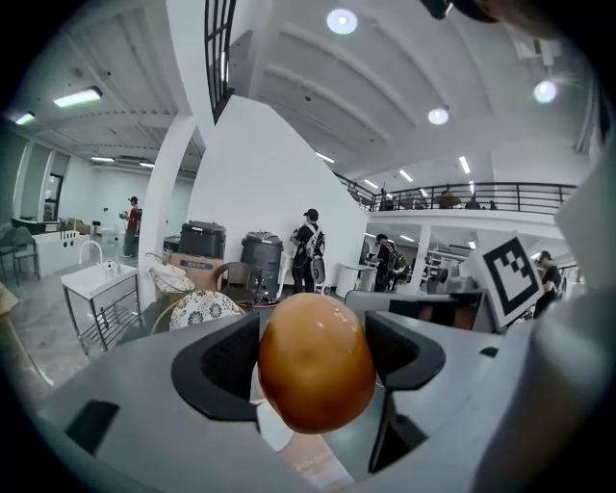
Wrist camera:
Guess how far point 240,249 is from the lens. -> 2.414m.
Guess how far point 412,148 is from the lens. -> 4.531m.
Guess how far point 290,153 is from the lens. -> 2.603m.
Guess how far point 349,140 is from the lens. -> 5.820m.
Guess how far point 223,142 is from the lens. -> 2.024m.
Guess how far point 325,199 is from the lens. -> 3.112m.
